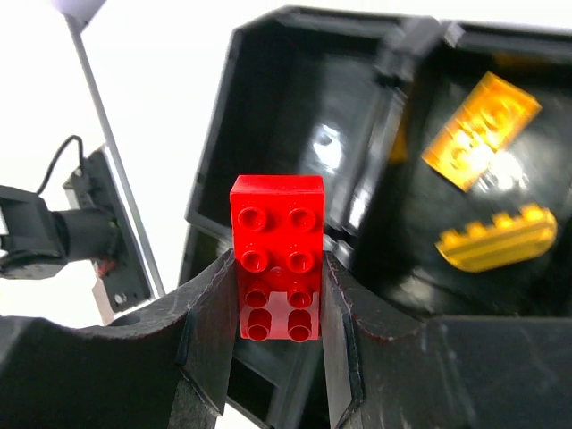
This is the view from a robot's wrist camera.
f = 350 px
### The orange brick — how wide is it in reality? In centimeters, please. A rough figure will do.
4

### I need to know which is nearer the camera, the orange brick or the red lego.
red lego

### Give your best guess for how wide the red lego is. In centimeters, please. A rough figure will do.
3

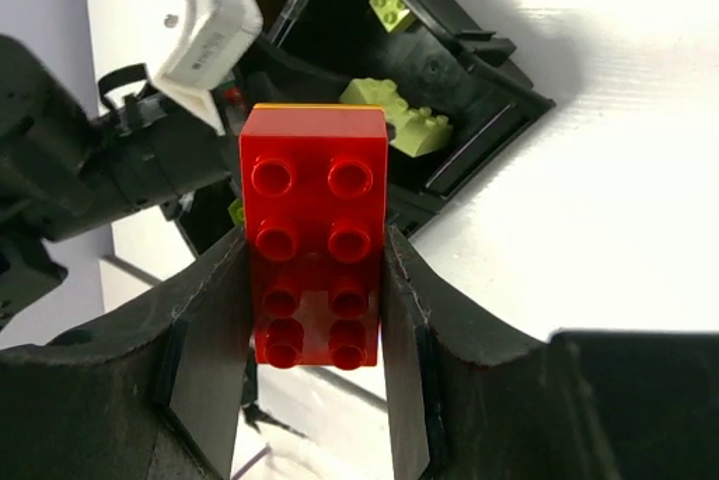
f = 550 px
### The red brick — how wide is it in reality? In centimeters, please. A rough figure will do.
3

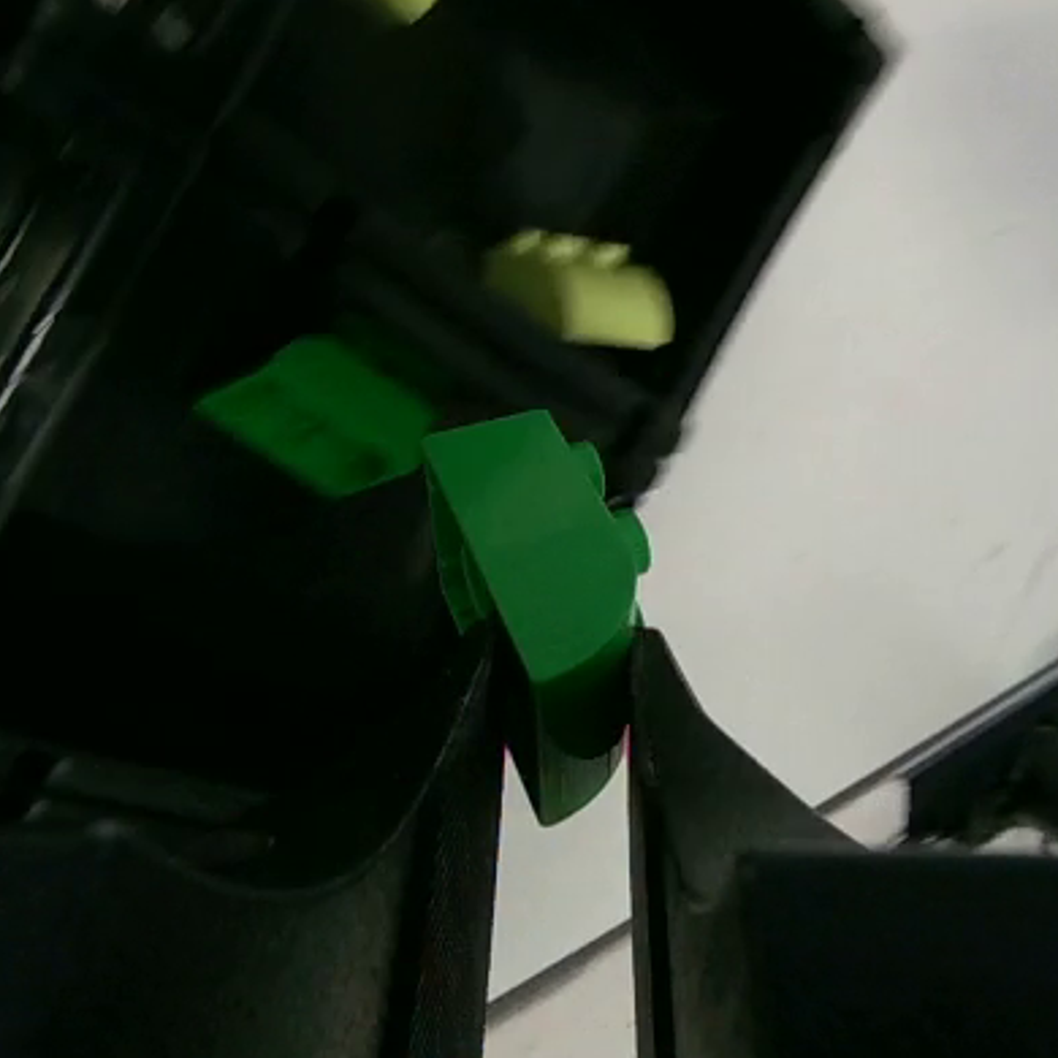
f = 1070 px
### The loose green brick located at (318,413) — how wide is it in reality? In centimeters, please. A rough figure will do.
4

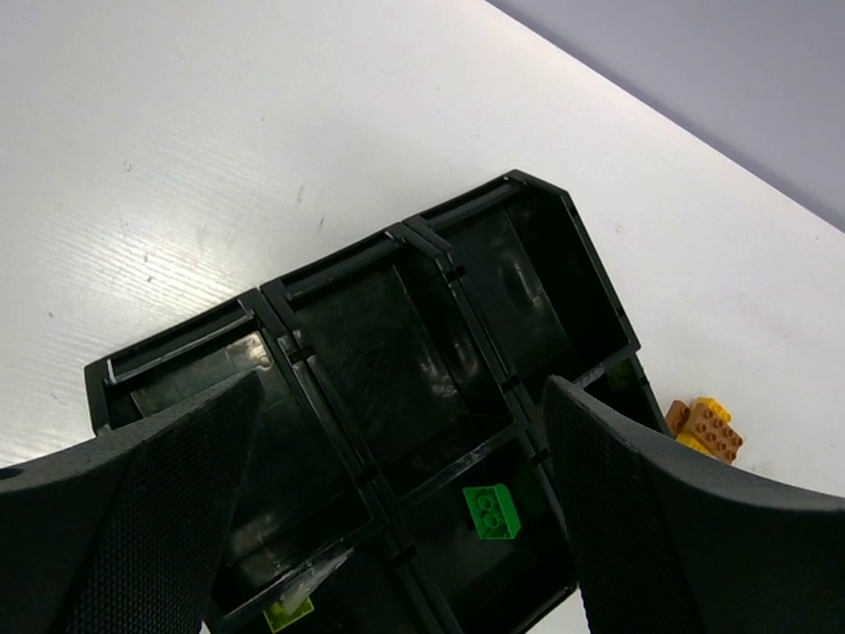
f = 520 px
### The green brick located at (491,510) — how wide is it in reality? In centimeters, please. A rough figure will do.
4

